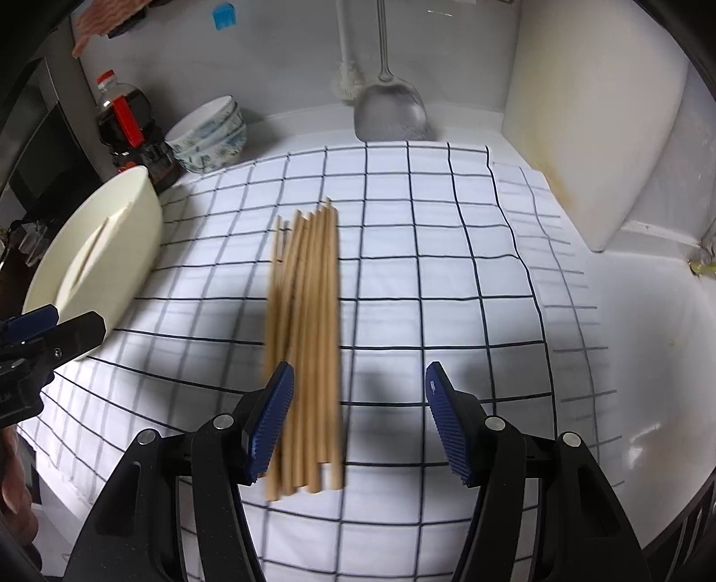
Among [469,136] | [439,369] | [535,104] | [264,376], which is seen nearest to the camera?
[439,369]

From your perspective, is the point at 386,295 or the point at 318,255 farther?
the point at 318,255

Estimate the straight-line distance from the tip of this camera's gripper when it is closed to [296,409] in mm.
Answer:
63

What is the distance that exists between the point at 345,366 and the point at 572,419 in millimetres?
170

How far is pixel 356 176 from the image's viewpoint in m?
0.277

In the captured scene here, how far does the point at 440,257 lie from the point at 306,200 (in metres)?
0.152

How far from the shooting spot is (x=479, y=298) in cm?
19.4

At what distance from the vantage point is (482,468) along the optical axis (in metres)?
0.060

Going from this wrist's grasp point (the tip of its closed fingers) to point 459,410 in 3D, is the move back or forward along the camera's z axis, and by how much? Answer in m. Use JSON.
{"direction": "back", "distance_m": 0.047}

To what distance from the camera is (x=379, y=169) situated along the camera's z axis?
0.276 meters

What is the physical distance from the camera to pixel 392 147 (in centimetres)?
27.5

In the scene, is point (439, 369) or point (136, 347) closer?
point (439, 369)

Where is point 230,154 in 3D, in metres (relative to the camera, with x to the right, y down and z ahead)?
(-0.181, -0.211, 0.312)

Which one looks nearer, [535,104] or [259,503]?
[259,503]

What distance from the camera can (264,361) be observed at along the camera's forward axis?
18.5cm

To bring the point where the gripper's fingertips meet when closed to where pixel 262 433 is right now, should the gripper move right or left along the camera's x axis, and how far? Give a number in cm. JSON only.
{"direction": "left", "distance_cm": 3.1}

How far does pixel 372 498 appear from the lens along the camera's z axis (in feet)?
0.439

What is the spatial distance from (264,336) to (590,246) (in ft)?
1.088

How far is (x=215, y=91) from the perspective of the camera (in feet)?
0.961

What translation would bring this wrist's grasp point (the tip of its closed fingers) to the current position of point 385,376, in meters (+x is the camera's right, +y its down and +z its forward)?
(0.015, 0.010, 0.046)

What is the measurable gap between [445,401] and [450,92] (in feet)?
1.431

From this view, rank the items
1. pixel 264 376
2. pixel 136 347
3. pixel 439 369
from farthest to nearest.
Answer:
1. pixel 136 347
2. pixel 264 376
3. pixel 439 369

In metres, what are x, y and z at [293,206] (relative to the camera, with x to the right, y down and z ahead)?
(-0.069, -0.104, 0.271)

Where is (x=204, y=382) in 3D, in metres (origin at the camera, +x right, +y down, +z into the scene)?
(-0.119, 0.059, 0.181)

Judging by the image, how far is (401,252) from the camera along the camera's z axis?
22.5cm

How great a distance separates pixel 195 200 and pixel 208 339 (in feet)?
0.686

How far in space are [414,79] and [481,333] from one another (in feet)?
1.226
